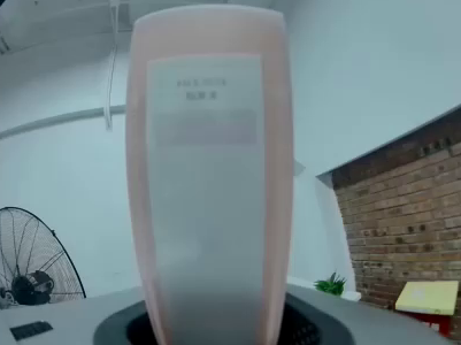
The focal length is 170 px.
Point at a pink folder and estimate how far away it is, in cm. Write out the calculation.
Location: (206, 284)
Opposite edges: (132, 229), (291, 229)
Span in the image = 291 - 132 = 159 px
True span ≈ 5.3 cm
Depth = focal length × true span / span in the image = 170 × 5.3 / 159 = 5.7 cm
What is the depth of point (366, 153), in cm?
84.0
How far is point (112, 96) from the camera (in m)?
1.015
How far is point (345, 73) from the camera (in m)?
0.822
